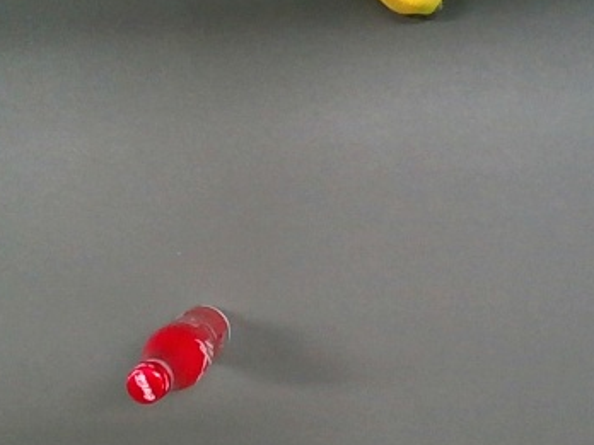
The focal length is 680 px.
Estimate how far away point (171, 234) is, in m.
0.616
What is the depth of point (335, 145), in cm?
59.8
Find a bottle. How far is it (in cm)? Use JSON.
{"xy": [174, 353], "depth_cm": 49.7}
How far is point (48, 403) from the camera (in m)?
0.647
